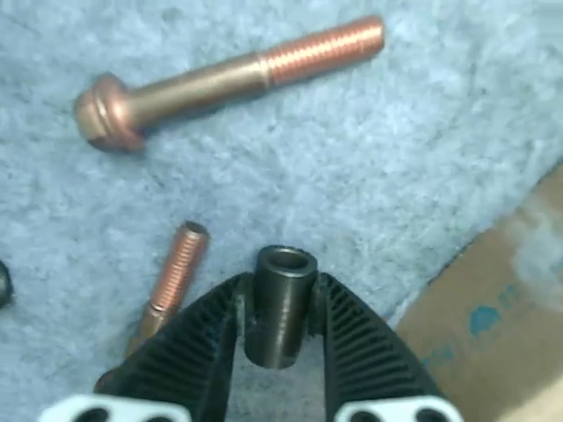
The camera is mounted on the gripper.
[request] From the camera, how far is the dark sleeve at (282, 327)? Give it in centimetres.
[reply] 11.5
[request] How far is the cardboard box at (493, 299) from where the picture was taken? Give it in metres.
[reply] 0.102
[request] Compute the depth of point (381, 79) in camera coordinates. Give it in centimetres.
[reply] 10.3
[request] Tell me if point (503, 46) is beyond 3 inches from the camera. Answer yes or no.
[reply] Yes.
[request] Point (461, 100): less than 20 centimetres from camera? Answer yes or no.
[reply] Yes.
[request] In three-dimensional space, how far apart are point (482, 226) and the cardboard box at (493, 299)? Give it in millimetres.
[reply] 25
